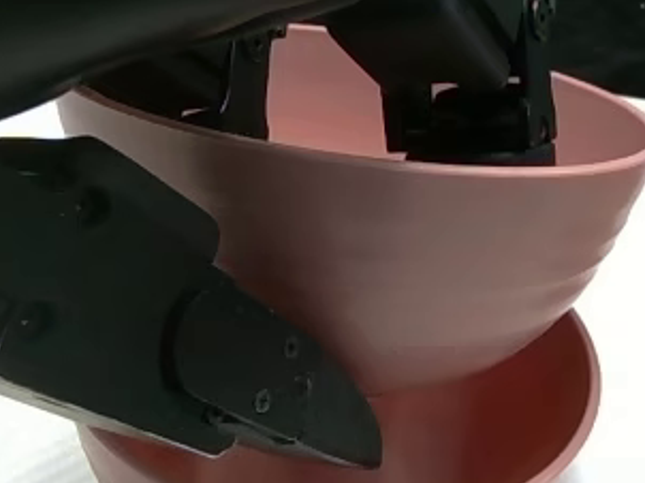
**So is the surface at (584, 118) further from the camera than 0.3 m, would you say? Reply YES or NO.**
NO

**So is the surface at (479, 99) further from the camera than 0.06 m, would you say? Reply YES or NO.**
YES

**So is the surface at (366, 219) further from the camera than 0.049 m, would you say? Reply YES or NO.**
YES

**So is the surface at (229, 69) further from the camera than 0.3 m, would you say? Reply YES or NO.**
NO

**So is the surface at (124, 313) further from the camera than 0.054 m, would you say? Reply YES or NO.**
YES

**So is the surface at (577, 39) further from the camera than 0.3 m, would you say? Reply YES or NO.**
YES

